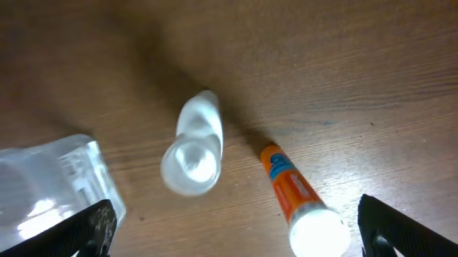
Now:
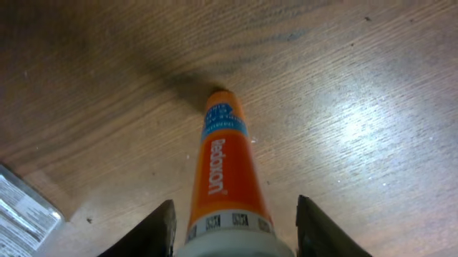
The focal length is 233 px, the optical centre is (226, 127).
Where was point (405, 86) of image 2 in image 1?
[390, 169]
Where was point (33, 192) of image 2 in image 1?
[114, 186]
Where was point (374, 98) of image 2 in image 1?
[370, 173]
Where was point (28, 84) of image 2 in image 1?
[151, 110]
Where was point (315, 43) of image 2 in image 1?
[339, 130]
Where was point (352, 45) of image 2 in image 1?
[360, 136]
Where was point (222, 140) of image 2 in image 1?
[296, 174]
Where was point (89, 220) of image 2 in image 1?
[142, 219]
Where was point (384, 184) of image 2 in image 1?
hidden
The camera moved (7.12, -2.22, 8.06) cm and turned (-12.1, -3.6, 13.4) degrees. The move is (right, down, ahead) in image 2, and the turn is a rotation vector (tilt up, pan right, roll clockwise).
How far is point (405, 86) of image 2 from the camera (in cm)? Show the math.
Same point in image 1: (390, 169)
Lens distortion: small
Without the rotation = (390, 169) rotated by (12.1, 3.6, -13.4) degrees = (413, 78)
Shift in x = 413 - 405 = 8 px, too small to triangulate
Depth by eye ≈ 17.8 cm
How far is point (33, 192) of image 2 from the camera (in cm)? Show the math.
Same point in image 1: (114, 186)
Lens distortion: small
Without the rotation = (114, 186) rotated by (12.1, 3.6, -13.4) degrees = (145, 156)
Shift in x = 145 - 33 = 112 px
Pixels from centre = 145 - 226 = -81 px
Depth = (focal length * move right - pixels from centre * move ahead) / shift = (233 * 7.12 - (-81) * 8.06) / 112 = (1658.96 - (-652.86)) / 112 = 2311.82 / 112 = 20.6 cm
